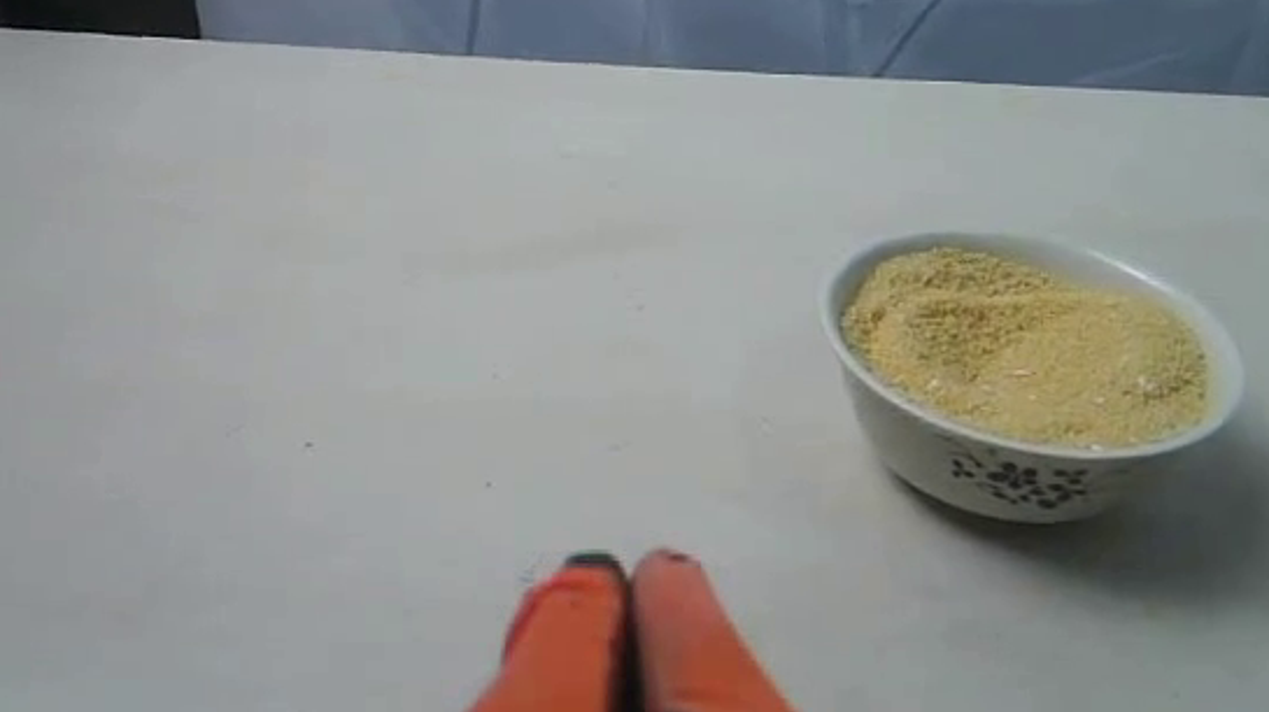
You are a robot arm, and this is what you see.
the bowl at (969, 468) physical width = 119 millimeters
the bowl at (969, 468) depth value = 328 millimeters
